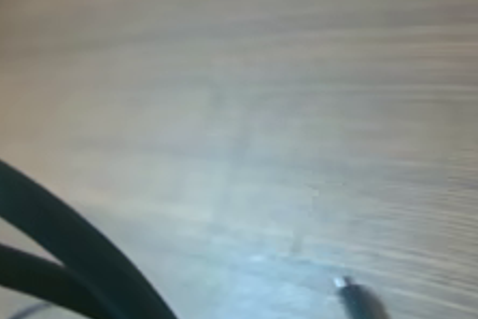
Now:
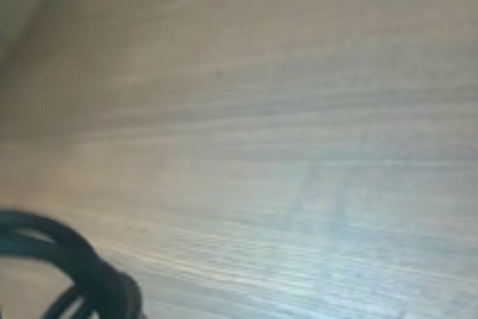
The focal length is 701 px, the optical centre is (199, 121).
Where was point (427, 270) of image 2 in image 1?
[327, 192]
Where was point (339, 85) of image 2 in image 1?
[247, 11]
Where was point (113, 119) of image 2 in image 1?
[17, 48]
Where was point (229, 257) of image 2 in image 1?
[133, 185]
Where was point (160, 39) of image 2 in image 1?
out of view
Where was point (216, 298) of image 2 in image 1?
[120, 226]
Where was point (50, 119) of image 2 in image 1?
out of view
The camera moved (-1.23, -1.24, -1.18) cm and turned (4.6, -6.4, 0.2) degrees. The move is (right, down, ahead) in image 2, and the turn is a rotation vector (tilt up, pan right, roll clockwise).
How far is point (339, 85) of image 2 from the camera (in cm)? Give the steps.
In image 1: (247, 11)
Lens distortion: small
With the camera's turn undone = (247, 11) rotated by (-4.6, 6.4, -0.2) degrees = (326, 67)
Disparity in y = 67 − 85 = -18 px
Pixels from centre = 67 − 121 = -54 px
Depth = (focal length × move down − pixels from centre × move ahead) ÷ disparity = (701 × (-1.24) − (-54) × (-1.18)) ÷ (-18) = (-869.24 − 63.72) ÷ (-18) = -932.96 ÷ (-18) = 51.8 cm
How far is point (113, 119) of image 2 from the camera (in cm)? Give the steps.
In image 1: (17, 48)
Lens distortion: small
With the camera's turn undone = (17, 48) rotated by (-4.6, 6.4, -0.2) degrees = (99, 106)
Disparity in x = 99 − 113 = -14 px
Pixels from centre = 99 − 199 = -100 px
Depth = (focal length × move right − pixels from centre × move ahead) ÷ disparity = (701 × (-1.23) − (-100) × (-1.18)) ÷ (-14) = (-862.23 − 118) ÷ (-14) = -980.23 ÷ (-14) = 70.0 cm
